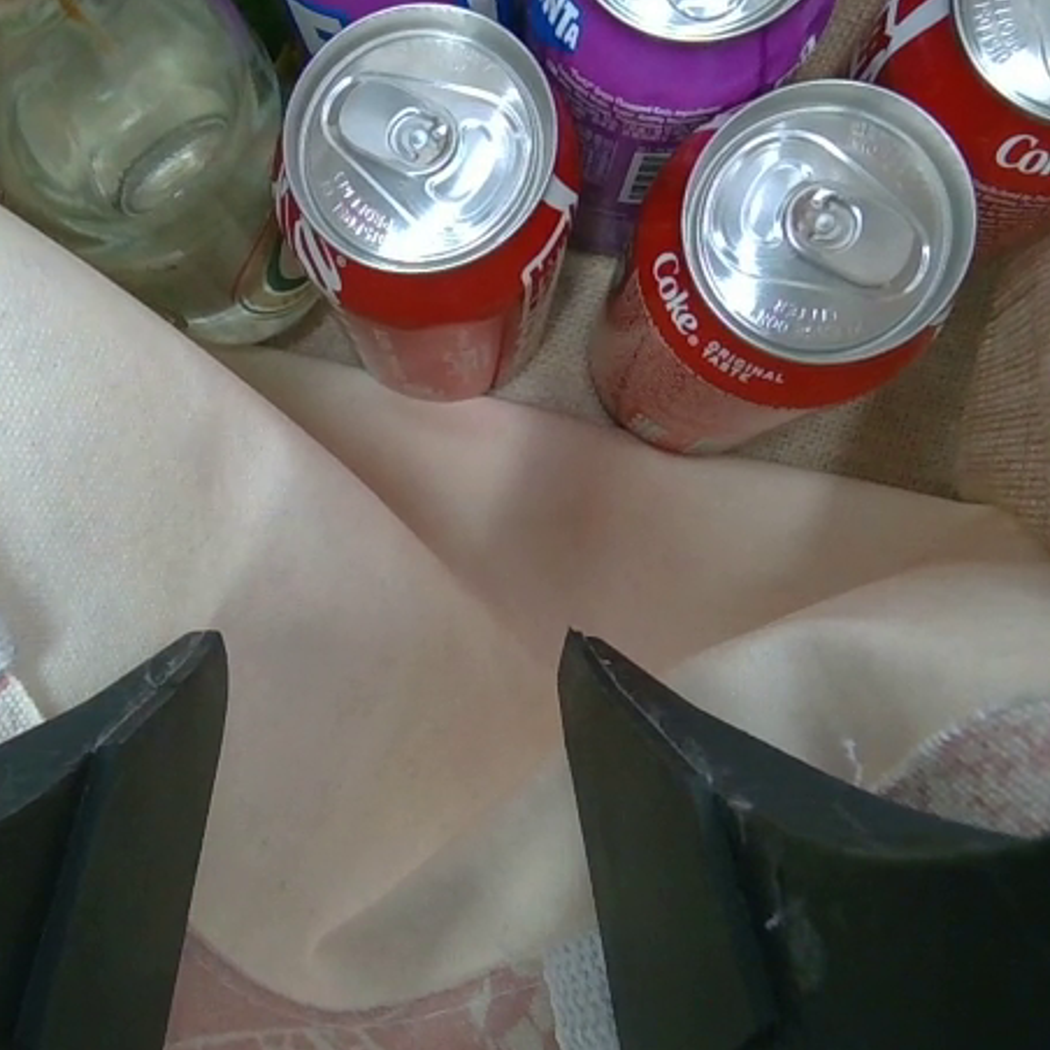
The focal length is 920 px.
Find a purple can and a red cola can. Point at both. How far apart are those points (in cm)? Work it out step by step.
Purple can: at (651, 56), depth ≈ 17.8 cm
Red cola can: at (428, 180), depth ≈ 17.3 cm
Offset across the image ≈ 5.1 cm
Depth offset = 17.8 − 17.3 = 0.5 cm
Total distance = √(offset across the image² + depth offset²) = √(5.1² + 0.5²) = 5.1 cm
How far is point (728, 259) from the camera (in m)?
0.17
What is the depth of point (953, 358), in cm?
26.5
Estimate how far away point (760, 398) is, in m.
0.19
